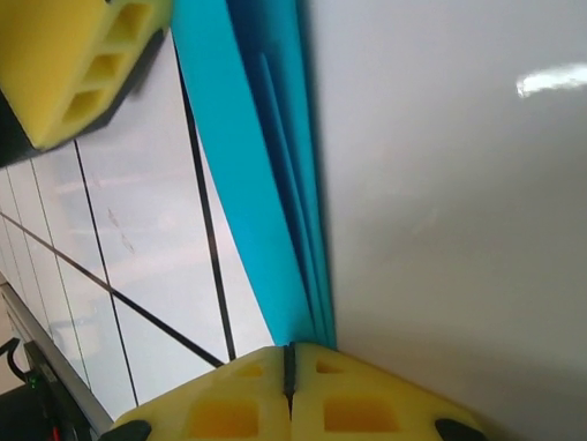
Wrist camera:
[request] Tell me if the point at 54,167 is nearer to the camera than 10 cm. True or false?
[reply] false
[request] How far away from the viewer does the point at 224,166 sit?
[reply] About 9.2 cm.
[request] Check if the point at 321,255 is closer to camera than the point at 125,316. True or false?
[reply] true
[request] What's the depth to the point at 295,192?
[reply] That's 8.0 cm.
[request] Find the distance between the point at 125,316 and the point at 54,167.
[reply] About 8.5 cm.
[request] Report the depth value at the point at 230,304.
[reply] Its depth is about 11.6 cm.
